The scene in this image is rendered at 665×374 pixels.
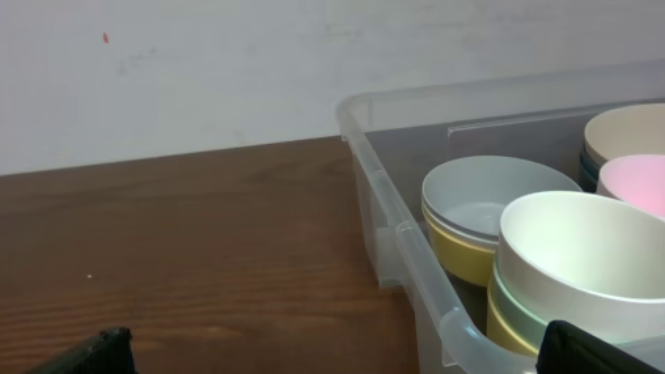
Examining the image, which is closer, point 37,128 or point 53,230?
point 53,230

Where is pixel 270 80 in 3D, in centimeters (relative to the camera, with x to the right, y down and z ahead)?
(-8.3, -14.2, 56.8)

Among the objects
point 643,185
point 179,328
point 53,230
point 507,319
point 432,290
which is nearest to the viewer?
point 432,290

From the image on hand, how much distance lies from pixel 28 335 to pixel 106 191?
0.761ft

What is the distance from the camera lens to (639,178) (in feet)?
0.792

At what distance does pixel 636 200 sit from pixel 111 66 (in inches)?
22.18

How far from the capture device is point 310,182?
0.511m

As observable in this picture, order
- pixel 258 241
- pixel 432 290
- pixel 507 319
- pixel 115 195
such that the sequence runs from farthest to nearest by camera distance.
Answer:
1. pixel 115 195
2. pixel 258 241
3. pixel 507 319
4. pixel 432 290

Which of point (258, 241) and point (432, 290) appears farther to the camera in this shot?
point (258, 241)

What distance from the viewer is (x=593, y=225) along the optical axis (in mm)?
205

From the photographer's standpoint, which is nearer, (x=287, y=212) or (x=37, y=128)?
(x=287, y=212)

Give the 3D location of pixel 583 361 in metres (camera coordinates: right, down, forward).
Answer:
(0.043, 0.030, 0.072)

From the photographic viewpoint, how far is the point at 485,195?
1.264ft

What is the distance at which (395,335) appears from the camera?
30.4 centimetres

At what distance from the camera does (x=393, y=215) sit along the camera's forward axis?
20.2 centimetres

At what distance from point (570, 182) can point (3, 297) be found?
1.603 ft

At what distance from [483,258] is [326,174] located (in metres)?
0.264

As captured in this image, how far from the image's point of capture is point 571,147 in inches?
15.65

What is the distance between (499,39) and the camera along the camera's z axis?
0.577m

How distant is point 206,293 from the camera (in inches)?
14.00

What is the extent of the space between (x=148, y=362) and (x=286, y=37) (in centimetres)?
40.7

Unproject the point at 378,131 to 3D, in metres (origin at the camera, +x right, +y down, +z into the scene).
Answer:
(0.039, -0.047, 0.363)

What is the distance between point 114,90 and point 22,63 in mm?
108
